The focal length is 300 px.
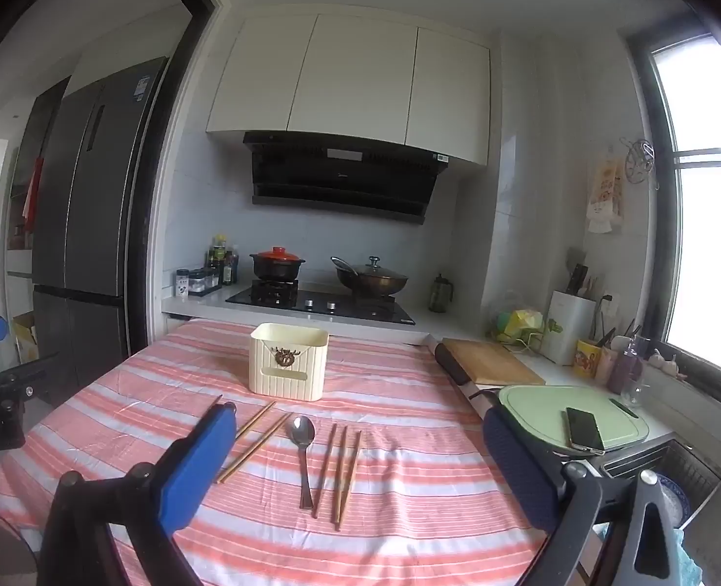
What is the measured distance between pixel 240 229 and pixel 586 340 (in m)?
1.661

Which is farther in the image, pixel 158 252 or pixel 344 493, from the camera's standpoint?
pixel 158 252

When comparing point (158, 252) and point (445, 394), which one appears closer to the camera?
point (445, 394)

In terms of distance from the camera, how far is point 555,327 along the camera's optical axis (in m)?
0.895

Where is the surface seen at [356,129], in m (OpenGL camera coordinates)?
(-0.016, 0.677, -1.110)

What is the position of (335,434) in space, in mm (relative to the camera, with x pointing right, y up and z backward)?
(-44, -250, -487)

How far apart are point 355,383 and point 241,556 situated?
0.509 meters

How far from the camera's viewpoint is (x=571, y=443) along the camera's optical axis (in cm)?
36.6

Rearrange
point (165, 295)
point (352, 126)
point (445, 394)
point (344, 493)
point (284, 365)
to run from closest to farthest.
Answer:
point (344, 493), point (284, 365), point (445, 394), point (165, 295), point (352, 126)

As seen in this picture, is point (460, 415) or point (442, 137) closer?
point (460, 415)

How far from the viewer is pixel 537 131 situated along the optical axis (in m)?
1.025

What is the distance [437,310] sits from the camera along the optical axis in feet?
4.907

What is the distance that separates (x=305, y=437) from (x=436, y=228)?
1361 millimetres

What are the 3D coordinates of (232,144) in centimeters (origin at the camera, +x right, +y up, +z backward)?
(-62.6, 75.0, -126.1)

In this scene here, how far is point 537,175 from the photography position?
1052mm

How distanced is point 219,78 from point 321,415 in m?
1.437

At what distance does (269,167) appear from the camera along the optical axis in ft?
4.239

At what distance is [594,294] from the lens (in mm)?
844

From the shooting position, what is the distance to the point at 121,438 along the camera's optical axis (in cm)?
32.3

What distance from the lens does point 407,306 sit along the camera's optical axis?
1.525 m

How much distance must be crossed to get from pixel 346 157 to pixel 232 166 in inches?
26.03

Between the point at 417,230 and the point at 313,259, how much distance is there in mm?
570

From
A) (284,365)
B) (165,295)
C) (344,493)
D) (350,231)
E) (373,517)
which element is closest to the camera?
(373,517)
